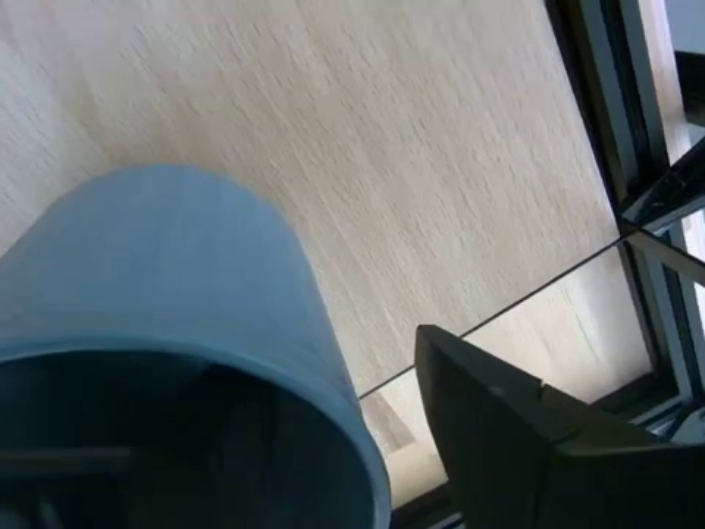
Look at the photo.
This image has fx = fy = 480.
10 cm: is the spot at x=238, y=431 farther than that from the camera? Return a boolean.
False
Is it the case that the spot at x=282, y=232 is closer to the camera than the spot at x=246, y=463? Return a boolean.
False
the spot at x=107, y=204 vs the spot at x=369, y=310, which is further away
That would be the spot at x=369, y=310.
Work out how far the spot at x=246, y=463 is from the spot at x=72, y=175. Round it.
I get 10 cm.
Estimate how far from the lens the spot at x=72, y=175 is. Round it.
I'd say 13 cm.
